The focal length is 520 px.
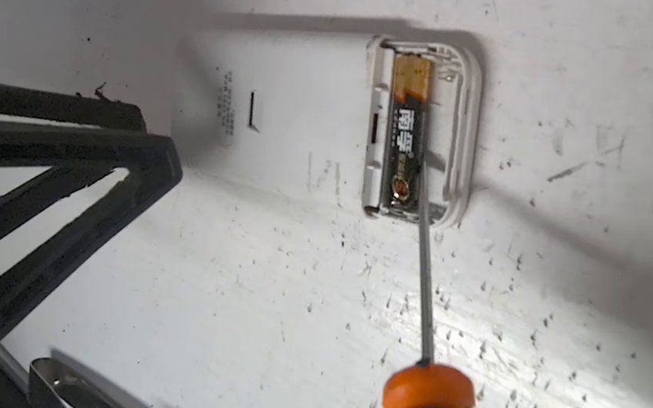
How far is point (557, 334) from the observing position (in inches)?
5.42

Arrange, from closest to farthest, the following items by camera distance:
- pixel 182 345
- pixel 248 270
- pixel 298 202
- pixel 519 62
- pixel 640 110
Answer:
pixel 640 110
pixel 519 62
pixel 298 202
pixel 248 270
pixel 182 345

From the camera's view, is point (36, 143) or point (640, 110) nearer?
point (640, 110)

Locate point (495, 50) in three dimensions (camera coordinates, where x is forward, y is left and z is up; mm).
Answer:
(147, -50, 43)

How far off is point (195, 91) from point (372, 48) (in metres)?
0.085

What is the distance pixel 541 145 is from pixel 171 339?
7.64 inches

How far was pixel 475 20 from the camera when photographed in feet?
0.495

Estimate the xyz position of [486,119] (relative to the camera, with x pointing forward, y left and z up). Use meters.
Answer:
(0.150, -0.048, 0.024)

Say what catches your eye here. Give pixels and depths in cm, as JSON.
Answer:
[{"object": "battery", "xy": [402, 139], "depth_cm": 15.6}, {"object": "remote", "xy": [289, 115], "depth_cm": 18.2}]

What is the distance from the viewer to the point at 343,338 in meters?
0.192

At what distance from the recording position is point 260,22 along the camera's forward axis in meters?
0.214

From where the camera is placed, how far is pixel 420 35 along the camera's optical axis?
0.538 feet

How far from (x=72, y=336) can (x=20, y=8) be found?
0.610 feet

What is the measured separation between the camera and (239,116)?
19.9cm

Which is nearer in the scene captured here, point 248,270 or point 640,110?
point 640,110

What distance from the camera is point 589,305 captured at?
0.431ft

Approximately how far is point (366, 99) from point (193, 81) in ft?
0.278

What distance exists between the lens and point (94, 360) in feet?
1.025
